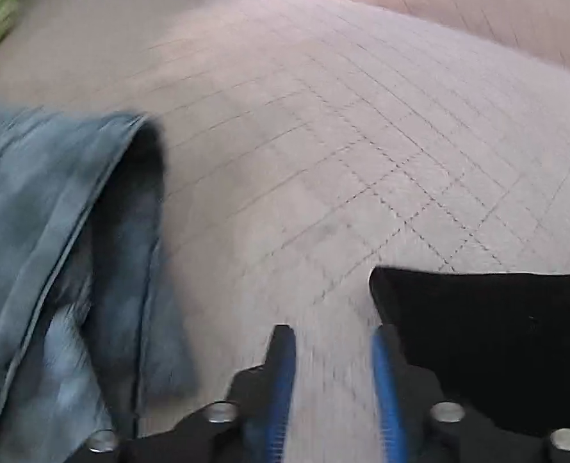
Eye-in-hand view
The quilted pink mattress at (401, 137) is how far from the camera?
about 0.290 m
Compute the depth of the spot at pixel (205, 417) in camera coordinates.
about 0.078 m
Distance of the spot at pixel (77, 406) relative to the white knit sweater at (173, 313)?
white knit sweater not found
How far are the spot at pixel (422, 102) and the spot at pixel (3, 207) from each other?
about 0.325 m
